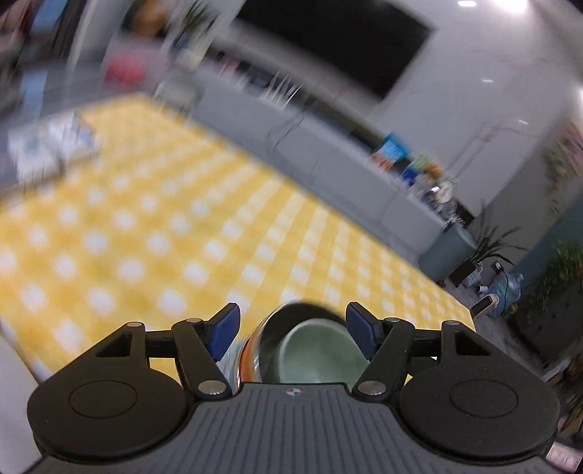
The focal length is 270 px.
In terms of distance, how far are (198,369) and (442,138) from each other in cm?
199.8

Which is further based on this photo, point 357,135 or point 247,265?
point 357,135

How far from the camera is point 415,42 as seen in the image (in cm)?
120.0

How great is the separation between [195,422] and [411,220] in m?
1.86

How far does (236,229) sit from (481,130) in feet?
6.30

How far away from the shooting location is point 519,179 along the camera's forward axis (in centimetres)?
152.1

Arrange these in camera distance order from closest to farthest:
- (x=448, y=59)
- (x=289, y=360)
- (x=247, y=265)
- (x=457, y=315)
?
(x=289, y=360) < (x=247, y=265) < (x=457, y=315) < (x=448, y=59)

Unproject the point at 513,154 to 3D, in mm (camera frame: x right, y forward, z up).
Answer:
(1657, 1443, 663)

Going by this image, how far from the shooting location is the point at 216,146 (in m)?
0.56

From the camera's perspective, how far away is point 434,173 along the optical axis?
1.67 meters

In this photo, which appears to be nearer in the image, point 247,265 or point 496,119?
point 247,265

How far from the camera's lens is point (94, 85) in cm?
124.2

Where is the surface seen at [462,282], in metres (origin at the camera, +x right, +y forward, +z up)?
(1.429, 1.938, -0.325)

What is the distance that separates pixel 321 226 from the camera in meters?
0.55

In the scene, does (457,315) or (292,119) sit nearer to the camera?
(457,315)

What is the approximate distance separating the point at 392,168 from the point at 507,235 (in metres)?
1.05

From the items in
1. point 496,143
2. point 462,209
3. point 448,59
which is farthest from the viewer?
point 462,209

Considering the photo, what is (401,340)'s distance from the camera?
8.1 cm

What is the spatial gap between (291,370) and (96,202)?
0.32 m

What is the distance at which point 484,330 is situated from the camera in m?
1.62

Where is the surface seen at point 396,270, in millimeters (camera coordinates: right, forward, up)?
(240, 590, -61)

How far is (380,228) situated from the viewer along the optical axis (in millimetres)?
1762

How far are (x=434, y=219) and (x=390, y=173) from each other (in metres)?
0.43
